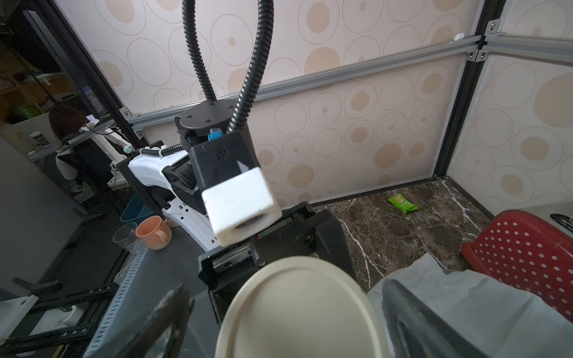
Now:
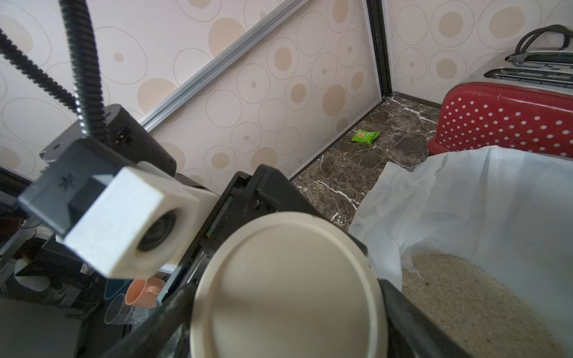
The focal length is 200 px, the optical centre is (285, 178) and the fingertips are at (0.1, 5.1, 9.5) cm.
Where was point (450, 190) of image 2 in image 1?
[476, 310]
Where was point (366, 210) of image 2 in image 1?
[391, 285]
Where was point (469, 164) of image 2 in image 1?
[506, 299]
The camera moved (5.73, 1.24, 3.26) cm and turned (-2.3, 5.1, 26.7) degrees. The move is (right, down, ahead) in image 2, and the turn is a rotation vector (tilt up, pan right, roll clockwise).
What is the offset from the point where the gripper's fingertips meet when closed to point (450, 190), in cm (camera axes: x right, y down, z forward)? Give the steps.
Match in image 1: (476, 310)
Lens distortion: small, but non-square pixels can throw off triangulation
Estimated depth ≈ 23.8 cm
Right of the camera = (x - centre x) * depth / focal length = (450 - 285) * 23.8 / 200 = 19.6 cm
Down from the camera = (y - centre y) * depth / focal length = (190 - 178) * 23.8 / 200 = 1.4 cm
Offset = (right, down, depth) - fingertips = (19.6, 1.4, 23.8) - (0.1, 5.1, 9.5) = (19.5, -3.7, 14.3) cm
Between the fingers? no
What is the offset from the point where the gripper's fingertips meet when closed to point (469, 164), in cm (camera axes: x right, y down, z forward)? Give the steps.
Match in image 1: (506, 299)
Lens distortion: small, but non-square pixels can throw off triangulation
Estimated depth ≈ 22.9 cm
Right of the camera = (x - centre x) * depth / focal length = (469 - 285) * 22.9 / 200 = 21.1 cm
Down from the camera = (y - centre y) * depth / focal length = (164 - 178) * 22.9 / 200 = -1.6 cm
Offset = (right, down, depth) - fingertips = (21.1, -1.6, 22.9) - (0.1, 5.1, 9.5) = (21.0, -6.7, 13.4) cm
Between the fingers? no
